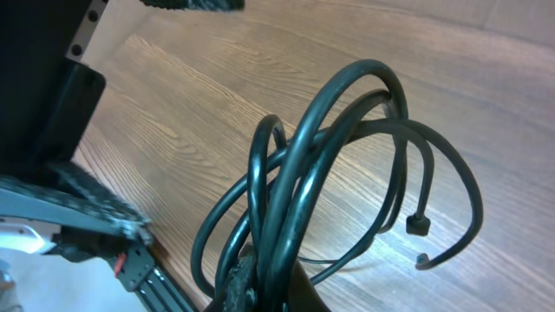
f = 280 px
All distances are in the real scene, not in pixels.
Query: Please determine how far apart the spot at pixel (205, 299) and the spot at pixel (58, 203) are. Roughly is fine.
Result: 18 inches
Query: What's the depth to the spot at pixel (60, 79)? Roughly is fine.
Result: 5 inches
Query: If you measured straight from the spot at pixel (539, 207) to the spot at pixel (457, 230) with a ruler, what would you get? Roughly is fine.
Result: 5 inches
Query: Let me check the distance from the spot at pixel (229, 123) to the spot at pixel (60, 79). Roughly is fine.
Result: 20 inches
